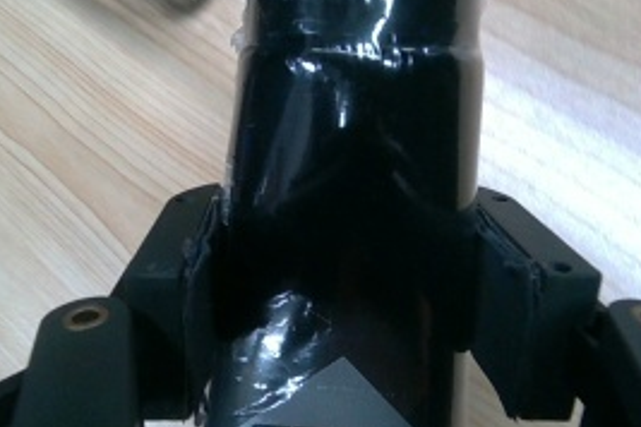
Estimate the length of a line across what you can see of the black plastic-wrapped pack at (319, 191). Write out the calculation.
Actual size ≈ 3.8 cm
Endpoints: (227, 184), (469, 204)
Size in pixels = √((469 − 227)² + (204 − 184)²) = 243 px
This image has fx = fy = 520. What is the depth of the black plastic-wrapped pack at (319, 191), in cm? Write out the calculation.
Depth = focal length × actual size / size in pixels = 520 × 3.8 / 243 = 8.1 cm
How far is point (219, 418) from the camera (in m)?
0.08
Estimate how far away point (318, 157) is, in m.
0.08
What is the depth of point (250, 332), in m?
0.08
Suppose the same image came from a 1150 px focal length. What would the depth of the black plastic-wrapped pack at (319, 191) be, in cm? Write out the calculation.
Depth = focal length × actual size / size in pixels = 1150 × 3.8 / 243 = 18.0 cm
